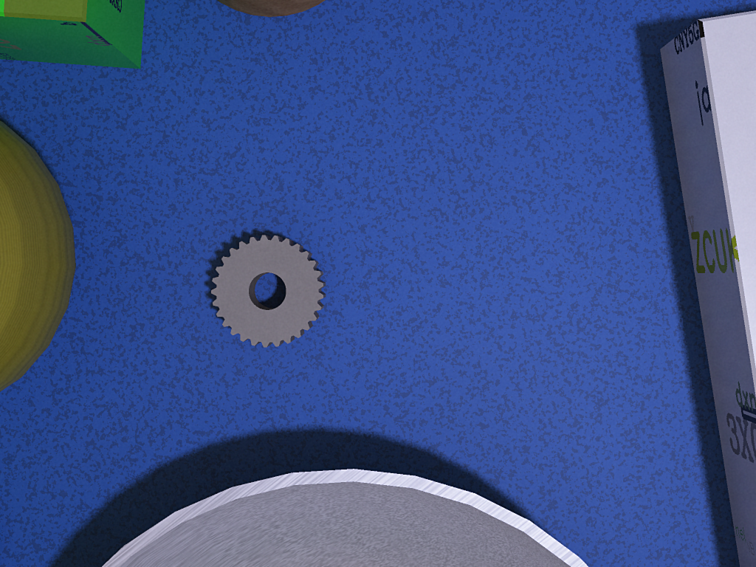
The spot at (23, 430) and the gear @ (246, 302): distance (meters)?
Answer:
0.074 m
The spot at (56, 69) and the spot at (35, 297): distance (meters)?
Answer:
0.081 m
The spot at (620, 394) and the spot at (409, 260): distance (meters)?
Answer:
0.069 m
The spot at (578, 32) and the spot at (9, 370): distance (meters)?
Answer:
0.173 m
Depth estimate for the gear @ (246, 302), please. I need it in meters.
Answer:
0.287 m
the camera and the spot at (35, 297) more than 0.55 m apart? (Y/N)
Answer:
N
